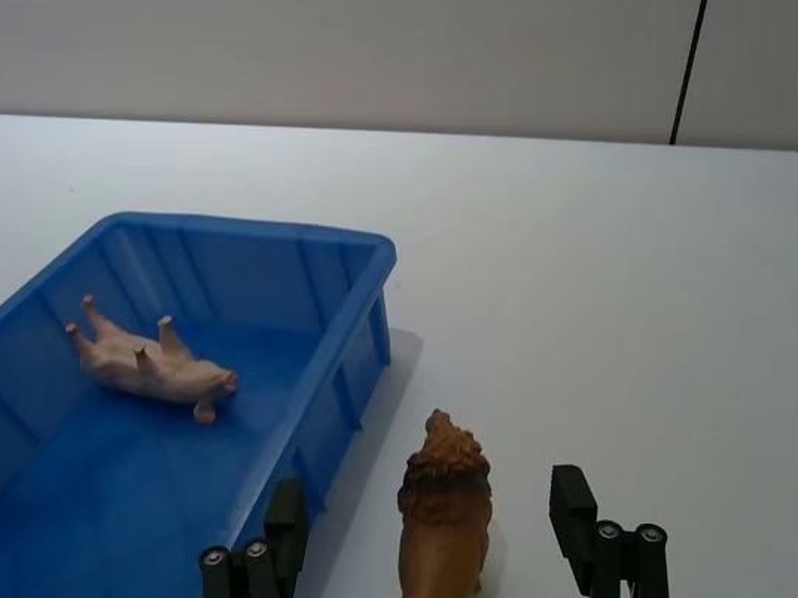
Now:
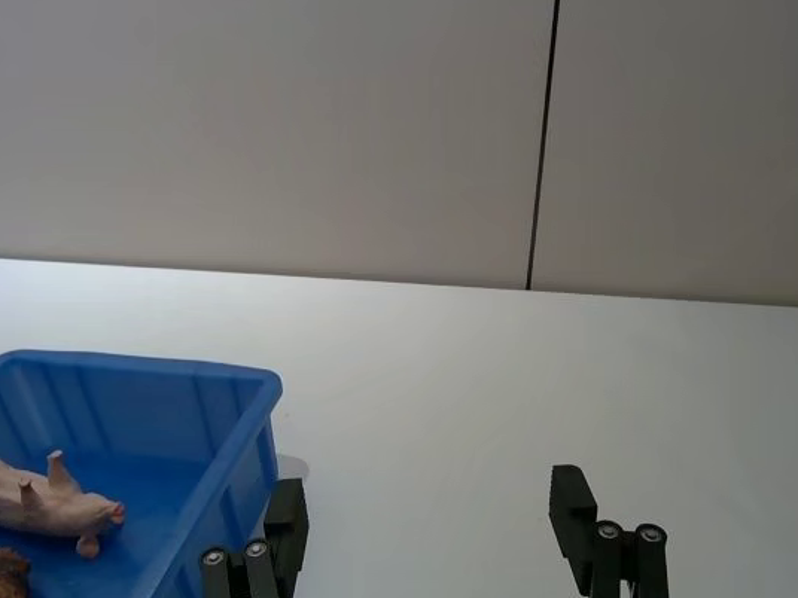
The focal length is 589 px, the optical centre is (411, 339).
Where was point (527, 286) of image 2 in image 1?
[673, 140]
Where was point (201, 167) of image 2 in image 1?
[297, 2]
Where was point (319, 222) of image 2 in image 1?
[429, 65]
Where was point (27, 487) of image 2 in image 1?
[141, 353]
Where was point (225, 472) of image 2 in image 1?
[338, 348]
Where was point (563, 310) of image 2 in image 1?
[717, 168]
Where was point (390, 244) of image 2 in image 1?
[511, 90]
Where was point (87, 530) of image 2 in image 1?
[202, 397]
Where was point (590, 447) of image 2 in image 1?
[748, 332]
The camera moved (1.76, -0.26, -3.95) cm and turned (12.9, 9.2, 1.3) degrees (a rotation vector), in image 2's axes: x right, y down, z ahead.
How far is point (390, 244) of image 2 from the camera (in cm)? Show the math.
Match in image 1: (511, 90)
Lens distortion: small
Without the rotation = (511, 90) rotated by (-12.9, -9.2, -1.3) degrees = (408, 236)
Disparity in x = 408 − 390 = 18 px
Pixels from centre = 408 − 411 = -3 px
Depth = (focal length × move right − pixels from centre × move ahead) / disparity = (589 × 1.76 − (-3) × (-3.95)) / 18 = (1036.64 − 11.85) / 18 = 1024.79 / 18 = 56.9 cm
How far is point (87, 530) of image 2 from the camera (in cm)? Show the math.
Match in image 1: (202, 397)
Lens distortion: small
Without the rotation = (202, 397) rotated by (-12.9, -9.2, -1.3) degrees = (76, 553)
Disparity in y = 553 − 530 = 23 px
Pixels from centre = 553 − 339 = 214 px
Depth = (focal length × move down − pixels from centre × move ahead) / disparity = (589 × (-0.26) − 214 × (-3.95)) / 23 = (-153.14 − (-845.3)) / 23 = 692.16 / 23 = 30.1 cm
